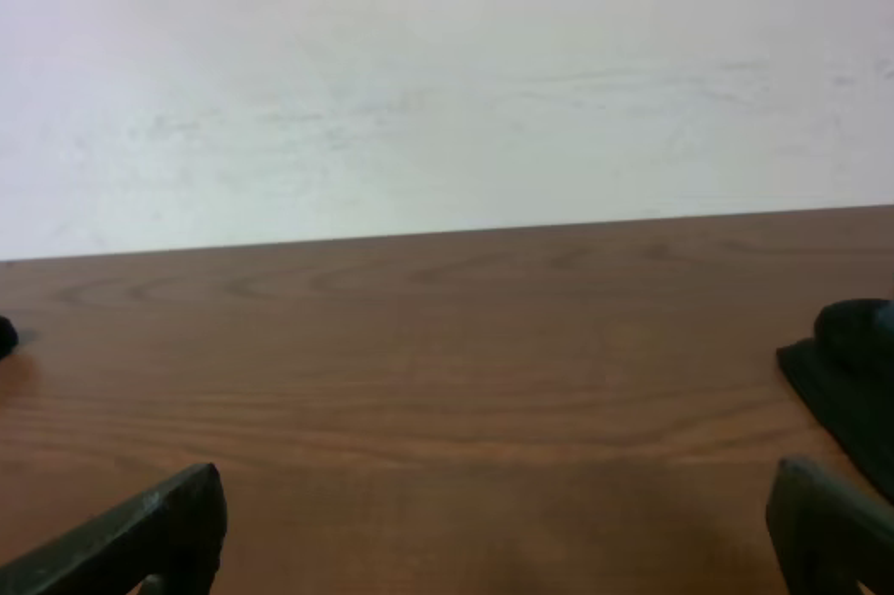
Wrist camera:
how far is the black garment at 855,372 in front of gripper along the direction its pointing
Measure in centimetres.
approximately 22.1 centimetres
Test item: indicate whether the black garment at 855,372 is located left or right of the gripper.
right
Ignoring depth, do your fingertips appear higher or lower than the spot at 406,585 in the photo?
higher
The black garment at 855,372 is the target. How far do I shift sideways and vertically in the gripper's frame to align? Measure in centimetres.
right 22.3 centimetres / down 10.8 centimetres
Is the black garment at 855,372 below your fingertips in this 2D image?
no
